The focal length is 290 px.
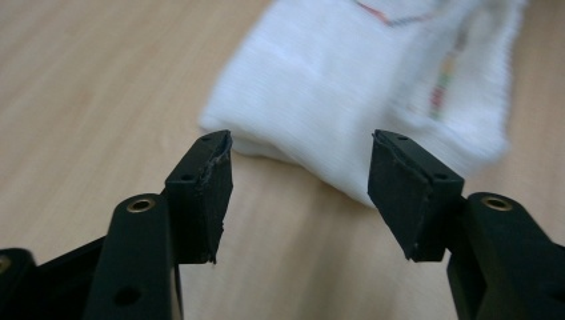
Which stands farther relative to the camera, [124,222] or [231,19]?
[231,19]

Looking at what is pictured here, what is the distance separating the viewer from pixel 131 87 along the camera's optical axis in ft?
0.649

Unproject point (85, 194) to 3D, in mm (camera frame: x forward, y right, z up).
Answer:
(166, -114, -20)

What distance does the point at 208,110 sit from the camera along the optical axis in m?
0.164

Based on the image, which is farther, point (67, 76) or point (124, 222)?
point (67, 76)

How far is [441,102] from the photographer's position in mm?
163

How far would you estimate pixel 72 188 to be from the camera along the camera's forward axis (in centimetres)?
16.9

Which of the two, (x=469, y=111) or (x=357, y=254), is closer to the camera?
(x=357, y=254)

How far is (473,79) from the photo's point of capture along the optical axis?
167 millimetres

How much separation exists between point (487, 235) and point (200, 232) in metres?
0.068

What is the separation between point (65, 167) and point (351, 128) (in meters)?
0.172

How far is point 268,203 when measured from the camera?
150 millimetres

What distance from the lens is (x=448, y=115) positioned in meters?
0.159

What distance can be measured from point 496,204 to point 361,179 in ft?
0.234

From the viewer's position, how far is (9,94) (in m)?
0.210

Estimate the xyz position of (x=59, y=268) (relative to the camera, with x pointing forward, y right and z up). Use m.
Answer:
(0.065, -0.051, -0.025)

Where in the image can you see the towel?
(372, 86)

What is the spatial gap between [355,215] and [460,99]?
0.091 meters
